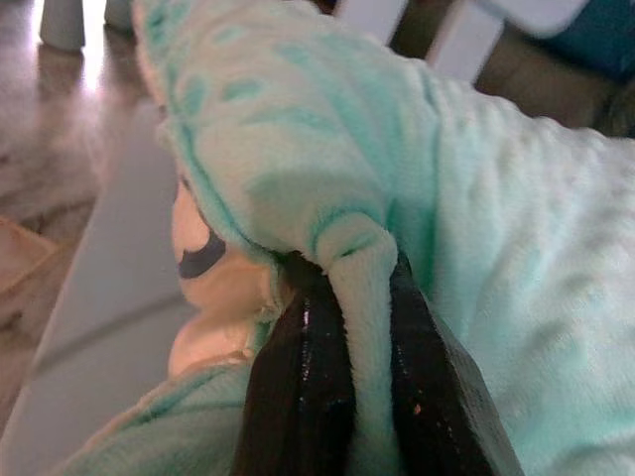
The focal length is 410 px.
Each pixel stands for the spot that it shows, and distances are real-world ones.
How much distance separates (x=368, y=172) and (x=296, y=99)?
2.9cm

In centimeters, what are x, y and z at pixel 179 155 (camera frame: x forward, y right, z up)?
(10.8, -3.9, 2.2)

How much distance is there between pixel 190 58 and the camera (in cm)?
14.3

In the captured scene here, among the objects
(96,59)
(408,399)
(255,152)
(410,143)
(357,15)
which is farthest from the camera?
(96,59)

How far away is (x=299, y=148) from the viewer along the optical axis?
0.304ft

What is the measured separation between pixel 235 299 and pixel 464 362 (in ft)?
0.20

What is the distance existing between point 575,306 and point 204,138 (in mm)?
110

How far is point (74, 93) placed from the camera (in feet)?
2.73

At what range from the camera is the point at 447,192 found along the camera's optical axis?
0.12 metres

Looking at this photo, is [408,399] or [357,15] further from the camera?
[357,15]

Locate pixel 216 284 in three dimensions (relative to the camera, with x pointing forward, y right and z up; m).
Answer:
(0.108, -0.028, -0.013)

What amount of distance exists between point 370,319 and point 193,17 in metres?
0.15

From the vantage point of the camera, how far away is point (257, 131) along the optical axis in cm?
9.8

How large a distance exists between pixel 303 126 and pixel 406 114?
4.7 centimetres

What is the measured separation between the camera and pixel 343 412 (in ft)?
0.18

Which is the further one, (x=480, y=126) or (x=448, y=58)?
(x=448, y=58)

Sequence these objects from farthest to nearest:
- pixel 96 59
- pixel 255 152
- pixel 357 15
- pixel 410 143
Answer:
pixel 96 59, pixel 357 15, pixel 410 143, pixel 255 152

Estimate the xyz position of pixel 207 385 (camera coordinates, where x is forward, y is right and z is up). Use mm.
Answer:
(73, -21, -27)

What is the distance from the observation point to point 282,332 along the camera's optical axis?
2.67 inches

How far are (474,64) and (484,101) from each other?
231mm

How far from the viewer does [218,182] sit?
0.325ft

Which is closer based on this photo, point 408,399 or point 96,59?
point 408,399

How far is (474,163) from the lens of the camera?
131mm
